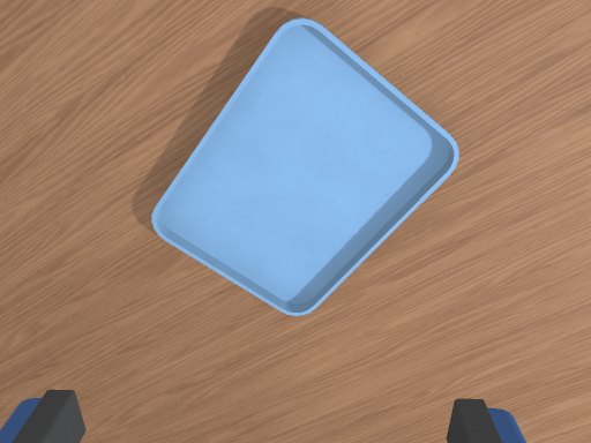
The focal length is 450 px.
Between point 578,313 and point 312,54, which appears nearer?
point 312,54

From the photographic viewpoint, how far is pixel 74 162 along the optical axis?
0.410 metres

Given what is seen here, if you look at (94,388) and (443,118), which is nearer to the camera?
(443,118)

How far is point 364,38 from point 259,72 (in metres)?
0.088

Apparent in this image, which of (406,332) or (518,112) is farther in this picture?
(406,332)

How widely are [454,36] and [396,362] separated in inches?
13.76

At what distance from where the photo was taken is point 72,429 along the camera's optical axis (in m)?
0.112

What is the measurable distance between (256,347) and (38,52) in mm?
357

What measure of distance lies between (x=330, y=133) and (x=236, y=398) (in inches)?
13.80

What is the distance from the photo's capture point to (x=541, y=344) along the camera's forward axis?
1.640 feet

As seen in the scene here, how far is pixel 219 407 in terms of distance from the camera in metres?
0.559

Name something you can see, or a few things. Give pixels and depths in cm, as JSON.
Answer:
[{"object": "tray", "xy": [304, 171], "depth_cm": 40.7}]

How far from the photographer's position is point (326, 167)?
40.5cm

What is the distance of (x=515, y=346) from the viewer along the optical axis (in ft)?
1.648

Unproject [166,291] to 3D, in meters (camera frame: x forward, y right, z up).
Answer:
(0.477, -0.137, -0.074)

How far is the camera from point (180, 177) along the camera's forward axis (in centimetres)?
39.7

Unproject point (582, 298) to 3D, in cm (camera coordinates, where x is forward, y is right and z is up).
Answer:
(46.9, 30.0, -8.0)

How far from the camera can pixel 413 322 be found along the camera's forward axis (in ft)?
1.605
